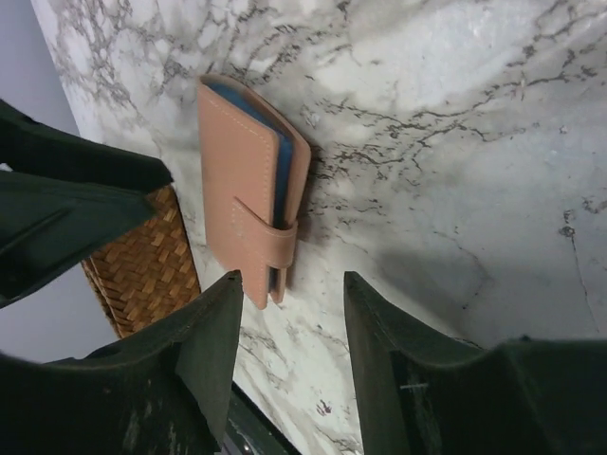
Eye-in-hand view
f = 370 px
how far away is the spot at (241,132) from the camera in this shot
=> about 153 mm
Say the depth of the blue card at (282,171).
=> about 153 mm
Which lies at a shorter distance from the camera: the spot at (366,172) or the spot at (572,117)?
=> the spot at (572,117)
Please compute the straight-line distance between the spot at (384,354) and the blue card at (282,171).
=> about 98 mm
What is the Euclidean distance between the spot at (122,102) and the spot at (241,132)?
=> about 265 mm
